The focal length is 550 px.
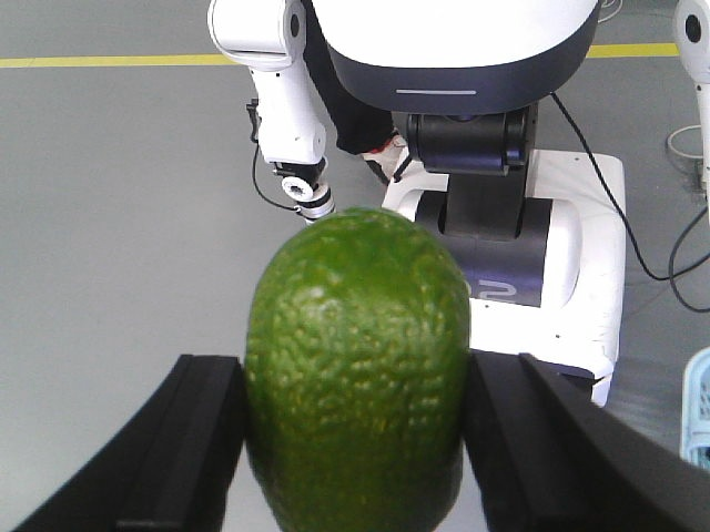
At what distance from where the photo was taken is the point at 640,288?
3.840ft

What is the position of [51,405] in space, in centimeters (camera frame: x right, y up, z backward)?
(-74.6, -39.5, -137.3)

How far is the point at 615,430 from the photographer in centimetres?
8.5

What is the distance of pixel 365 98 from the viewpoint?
555mm

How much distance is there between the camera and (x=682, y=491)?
0.227 ft

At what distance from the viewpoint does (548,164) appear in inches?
40.73

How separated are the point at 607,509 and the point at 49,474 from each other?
4.873ft

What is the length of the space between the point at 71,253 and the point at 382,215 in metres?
1.746

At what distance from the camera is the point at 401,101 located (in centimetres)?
53.3

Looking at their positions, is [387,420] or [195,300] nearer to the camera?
[387,420]

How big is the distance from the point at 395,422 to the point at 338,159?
1.523 m

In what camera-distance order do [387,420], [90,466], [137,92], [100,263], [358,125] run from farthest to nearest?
[137,92], [100,263], [358,125], [387,420], [90,466]

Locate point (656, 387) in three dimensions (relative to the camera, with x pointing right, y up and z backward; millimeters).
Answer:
(579, -272, -1061)

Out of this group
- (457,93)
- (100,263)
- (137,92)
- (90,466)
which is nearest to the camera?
(90,466)

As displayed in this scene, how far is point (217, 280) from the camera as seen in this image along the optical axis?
1.461 meters

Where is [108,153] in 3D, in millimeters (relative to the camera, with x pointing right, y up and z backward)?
(-825, 311, -1866)

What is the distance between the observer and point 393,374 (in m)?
0.104

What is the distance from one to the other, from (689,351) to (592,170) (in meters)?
0.414

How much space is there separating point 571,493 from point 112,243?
5.645 feet

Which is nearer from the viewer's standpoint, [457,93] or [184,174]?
[457,93]

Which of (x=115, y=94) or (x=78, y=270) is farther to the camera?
(x=115, y=94)

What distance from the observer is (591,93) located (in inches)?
59.14

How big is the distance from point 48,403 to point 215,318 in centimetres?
45.8
